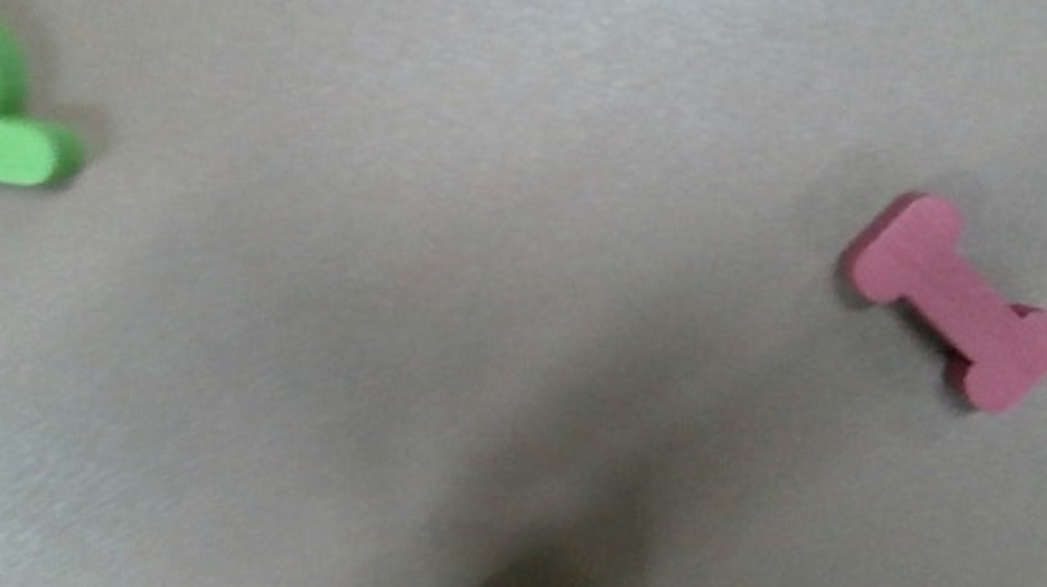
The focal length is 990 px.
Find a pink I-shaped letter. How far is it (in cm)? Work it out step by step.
Pixel: (1010, 346)
Edges: (876, 218), (1038, 380)
Apparent size = sqrt((1038 - 876)^2 + (380 - 218)^2) = 229 px
Actual size ≈ 3.4 cm
Depth = focal length * actual size / apparent size = 990 * 3.4 / 229 = 14.7 cm
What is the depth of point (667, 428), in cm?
15.1
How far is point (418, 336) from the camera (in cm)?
14.9
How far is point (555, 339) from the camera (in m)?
0.149
